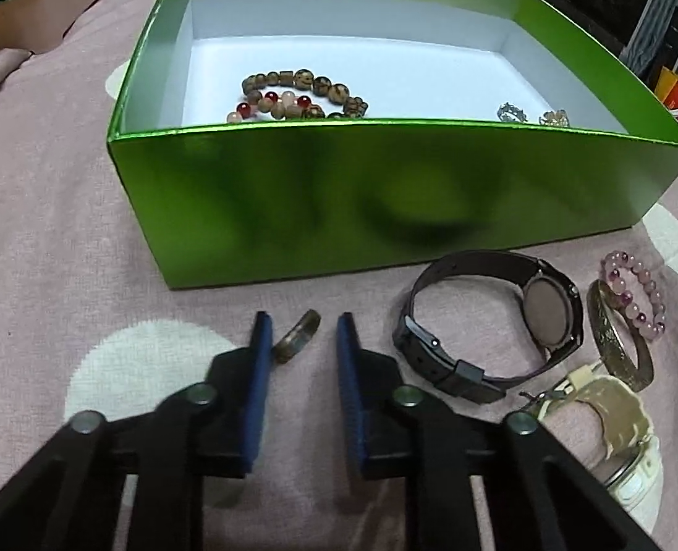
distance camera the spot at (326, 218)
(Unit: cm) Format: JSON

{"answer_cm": 11.2}

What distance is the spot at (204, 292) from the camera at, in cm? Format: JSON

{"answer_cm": 13.4}

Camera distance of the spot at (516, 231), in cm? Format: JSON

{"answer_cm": 15.0}

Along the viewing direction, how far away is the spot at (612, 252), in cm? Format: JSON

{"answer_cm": 17.9}

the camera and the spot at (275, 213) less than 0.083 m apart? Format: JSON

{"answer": false}

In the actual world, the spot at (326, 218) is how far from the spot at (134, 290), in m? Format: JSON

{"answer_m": 0.078}

